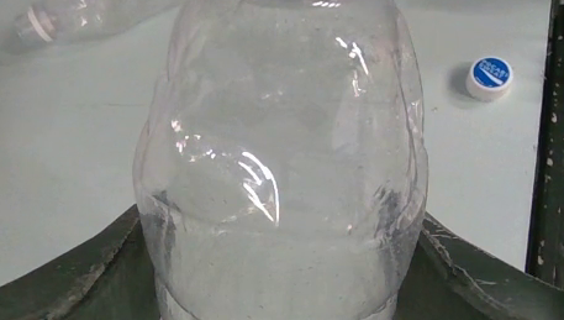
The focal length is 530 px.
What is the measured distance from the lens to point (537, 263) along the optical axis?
32.5cm

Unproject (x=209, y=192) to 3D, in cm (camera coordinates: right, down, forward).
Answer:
(-1.2, 0.5, 9.1)

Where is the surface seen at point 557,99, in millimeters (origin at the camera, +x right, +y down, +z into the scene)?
(191, -42, 362)

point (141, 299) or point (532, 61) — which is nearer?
point (141, 299)

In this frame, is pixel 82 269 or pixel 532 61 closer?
pixel 82 269

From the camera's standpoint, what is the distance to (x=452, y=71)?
388 mm

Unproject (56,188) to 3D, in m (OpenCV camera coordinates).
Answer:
(-0.173, 0.022, 0.410)

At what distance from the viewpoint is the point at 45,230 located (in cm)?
39.7

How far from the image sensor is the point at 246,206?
9.0cm

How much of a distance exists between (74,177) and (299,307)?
35.3 centimetres

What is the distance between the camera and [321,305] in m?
0.098

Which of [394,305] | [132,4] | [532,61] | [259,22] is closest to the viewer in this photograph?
[259,22]

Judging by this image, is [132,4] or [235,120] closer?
[235,120]

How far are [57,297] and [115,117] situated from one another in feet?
1.182

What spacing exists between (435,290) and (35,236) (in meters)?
0.369

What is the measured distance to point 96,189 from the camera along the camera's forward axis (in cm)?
40.3

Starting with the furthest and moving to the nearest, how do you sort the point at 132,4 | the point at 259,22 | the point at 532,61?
1. the point at 132,4
2. the point at 532,61
3. the point at 259,22

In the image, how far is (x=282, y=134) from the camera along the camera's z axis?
8.8 centimetres

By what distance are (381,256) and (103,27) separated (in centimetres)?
41.4

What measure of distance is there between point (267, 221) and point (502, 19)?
1.217ft

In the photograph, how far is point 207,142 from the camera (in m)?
0.090

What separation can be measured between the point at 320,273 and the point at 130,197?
32.3 centimetres

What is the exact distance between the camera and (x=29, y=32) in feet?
1.417
